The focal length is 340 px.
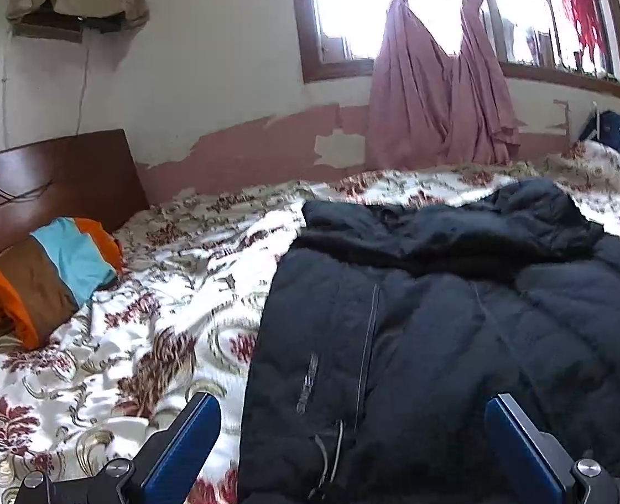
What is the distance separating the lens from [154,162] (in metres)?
1.52

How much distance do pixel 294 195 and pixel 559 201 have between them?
0.87 metres

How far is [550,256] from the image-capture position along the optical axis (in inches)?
14.90

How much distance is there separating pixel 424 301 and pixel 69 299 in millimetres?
804

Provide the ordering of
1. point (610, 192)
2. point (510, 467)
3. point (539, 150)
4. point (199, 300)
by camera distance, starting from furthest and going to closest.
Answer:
point (539, 150)
point (610, 192)
point (199, 300)
point (510, 467)

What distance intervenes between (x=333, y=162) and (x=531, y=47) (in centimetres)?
117.8

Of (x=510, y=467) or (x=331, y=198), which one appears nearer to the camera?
(x=510, y=467)

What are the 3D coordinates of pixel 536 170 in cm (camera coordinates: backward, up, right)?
(-119.3, 38.7, 93.7)

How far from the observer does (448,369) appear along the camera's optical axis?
0.21 metres

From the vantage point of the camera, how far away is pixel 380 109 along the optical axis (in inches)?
52.28

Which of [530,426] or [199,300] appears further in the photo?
[199,300]

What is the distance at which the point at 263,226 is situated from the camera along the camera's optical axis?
0.77 metres

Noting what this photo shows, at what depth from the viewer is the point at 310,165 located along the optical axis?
4.840 feet

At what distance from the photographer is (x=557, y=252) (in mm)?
381

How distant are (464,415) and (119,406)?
16.15 inches

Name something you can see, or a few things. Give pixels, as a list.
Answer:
- bed (137, 360)

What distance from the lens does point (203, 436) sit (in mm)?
97

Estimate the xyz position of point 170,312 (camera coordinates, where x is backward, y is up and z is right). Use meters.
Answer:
(-0.566, -0.099, -0.250)
